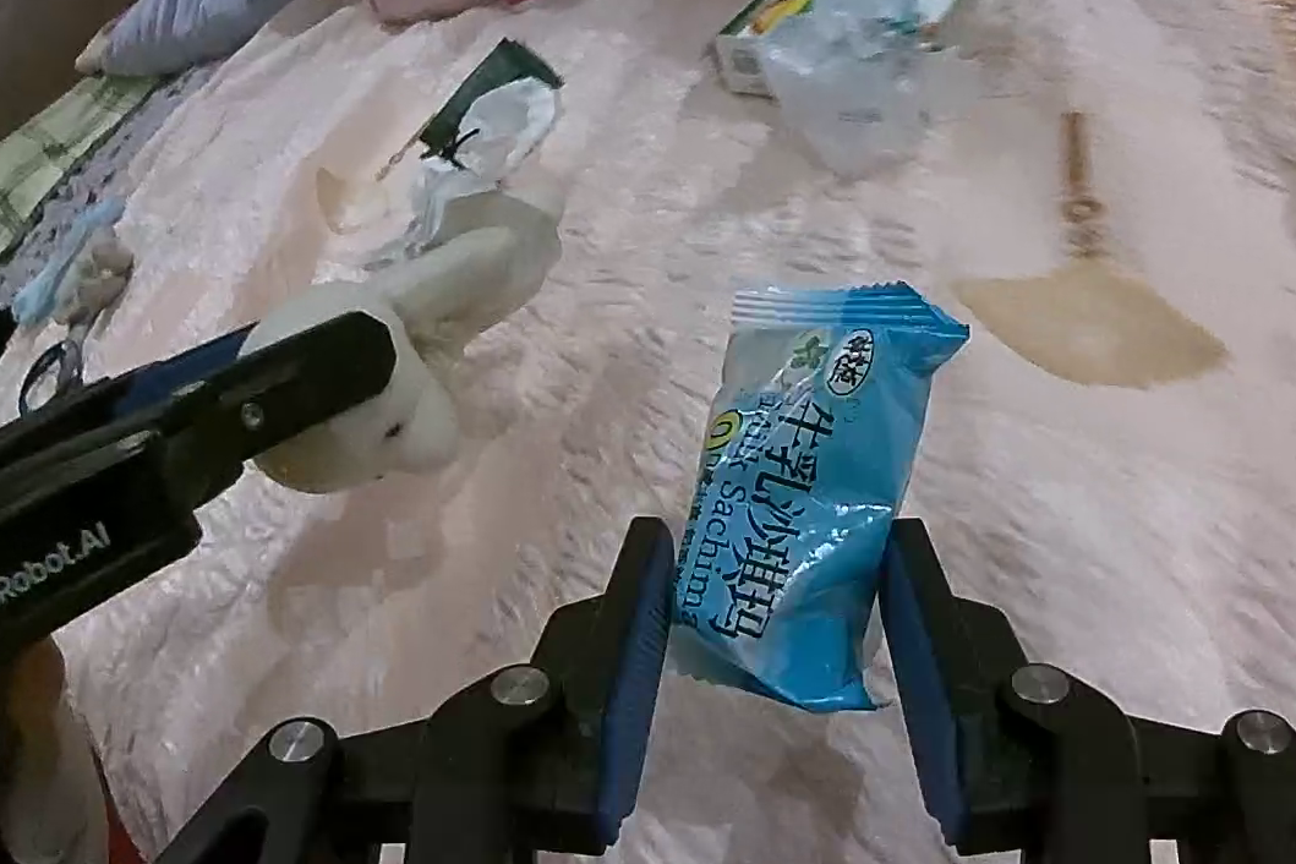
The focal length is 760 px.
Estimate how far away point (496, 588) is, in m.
0.19
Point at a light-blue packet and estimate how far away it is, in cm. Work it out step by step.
Pixel: (826, 373)
Opposite edges: (701, 457), (896, 507)
Apparent size = sqrt((896 - 701)^2 + (507 - 457)^2) = 201 px
Actual size ≈ 3.2 cm
Distance = focal length * actual size / apparent size = 760 * 3.2 / 201 = 12.1 cm
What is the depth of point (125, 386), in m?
0.14
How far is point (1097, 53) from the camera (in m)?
0.24
